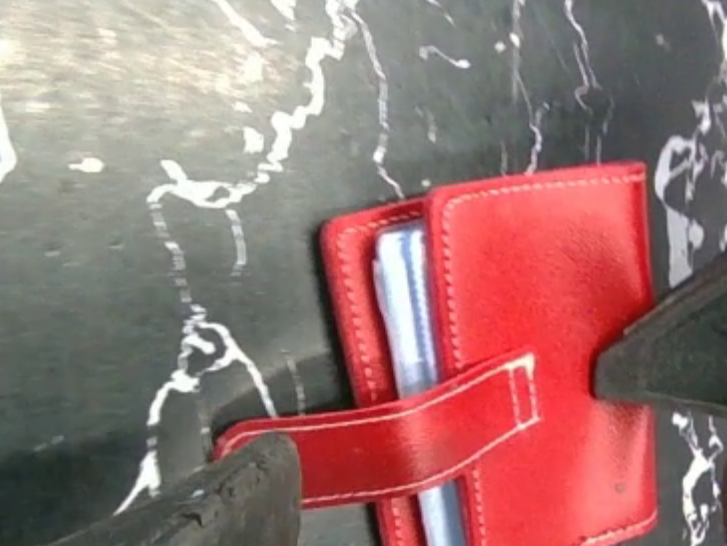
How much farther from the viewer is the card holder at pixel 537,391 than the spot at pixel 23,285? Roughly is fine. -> 4 centimetres.
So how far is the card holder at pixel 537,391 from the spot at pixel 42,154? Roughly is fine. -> 12 centimetres.
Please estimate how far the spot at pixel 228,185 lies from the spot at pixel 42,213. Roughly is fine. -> 3 centimetres.
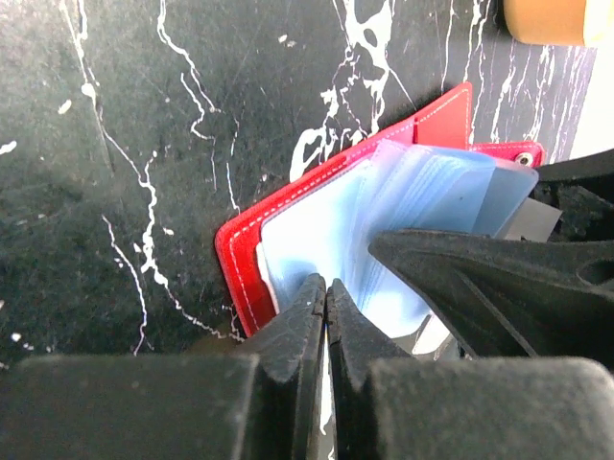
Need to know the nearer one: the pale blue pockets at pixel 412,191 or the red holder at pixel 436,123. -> The pale blue pockets.
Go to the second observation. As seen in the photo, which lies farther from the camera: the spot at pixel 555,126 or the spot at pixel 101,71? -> The spot at pixel 555,126.
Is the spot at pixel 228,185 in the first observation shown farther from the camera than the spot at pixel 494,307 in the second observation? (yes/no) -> Yes.
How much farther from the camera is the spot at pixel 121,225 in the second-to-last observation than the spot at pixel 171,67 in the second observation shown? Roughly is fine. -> 8 centimetres.
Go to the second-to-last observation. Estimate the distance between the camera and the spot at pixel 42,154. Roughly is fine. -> 17 centimetres.
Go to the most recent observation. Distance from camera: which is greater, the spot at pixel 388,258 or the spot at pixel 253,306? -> The spot at pixel 388,258.
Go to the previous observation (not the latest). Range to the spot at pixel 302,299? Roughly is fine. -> 19 centimetres.
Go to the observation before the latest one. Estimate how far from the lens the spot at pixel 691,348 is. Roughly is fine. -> 21 centimetres.
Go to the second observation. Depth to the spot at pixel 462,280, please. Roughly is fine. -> 14 centimetres.
